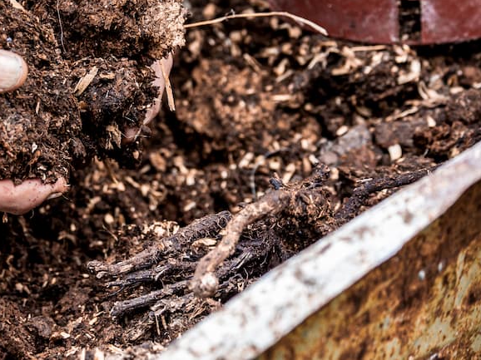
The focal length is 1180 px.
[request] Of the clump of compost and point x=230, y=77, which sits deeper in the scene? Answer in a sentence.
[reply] Of the pair the clump of compost and point x=230, y=77, the one farther out is point x=230, y=77.
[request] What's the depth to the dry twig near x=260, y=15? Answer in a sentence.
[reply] The image puts the dry twig near x=260, y=15 at a depth of 26.4 inches.
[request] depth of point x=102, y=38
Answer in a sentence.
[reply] Point x=102, y=38 sits 24.8 inches from the camera.
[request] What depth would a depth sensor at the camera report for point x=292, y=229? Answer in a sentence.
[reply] The distance between the camera and point x=292, y=229 comes out to 23.8 inches.
